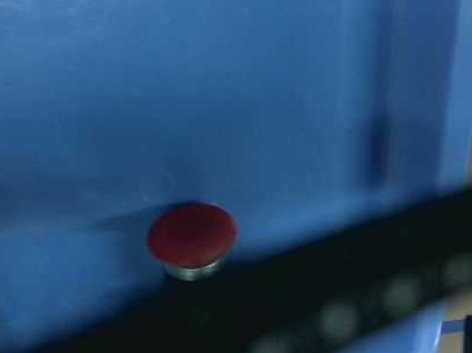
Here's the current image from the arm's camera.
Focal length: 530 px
Give me the width of the red cap at pixel (191,236), please. Roughly is fine.
=> 4 centimetres
The red cap at pixel (191,236) is how far from the camera? Roughly is fine.
=> 22 centimetres
